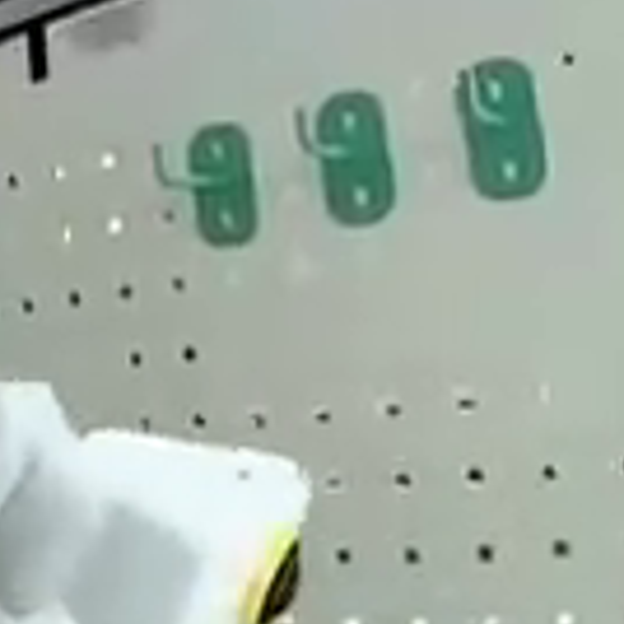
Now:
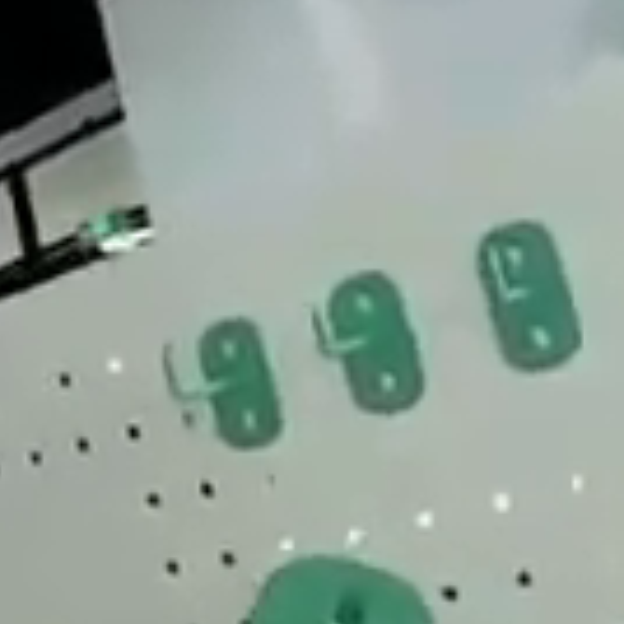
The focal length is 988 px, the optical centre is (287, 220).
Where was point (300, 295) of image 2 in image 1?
[289, 105]
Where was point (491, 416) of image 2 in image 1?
[455, 239]
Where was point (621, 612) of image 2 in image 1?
[552, 448]
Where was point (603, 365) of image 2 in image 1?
[565, 203]
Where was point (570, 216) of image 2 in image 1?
[551, 60]
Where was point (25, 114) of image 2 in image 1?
out of view
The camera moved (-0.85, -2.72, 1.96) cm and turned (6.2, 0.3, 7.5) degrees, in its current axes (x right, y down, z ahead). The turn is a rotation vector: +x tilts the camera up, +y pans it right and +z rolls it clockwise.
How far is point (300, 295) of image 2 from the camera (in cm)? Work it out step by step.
In image 1: (289, 105)
Lens distortion: small
Corrected for the turn = (289, 105) rotated by (-6.2, -0.3, -7.5) degrees = (276, 213)
Shift in y = 213 - 295 = -82 px
Pixels from centre = 213 - 220 = -7 px
Depth = (focal length * move down - pixels from centre * move ahead) / shift = (988 * (-2.72) - (-7) * 1.96) / (-82) = (-2687.36 - (-13.72)) / (-82) = -2673.64 / (-82) = 32.6 cm
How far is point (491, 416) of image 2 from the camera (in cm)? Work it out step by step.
In image 1: (455, 239)
Lens distortion: too large to triangulate
Estimated depth ~ 29.4 cm
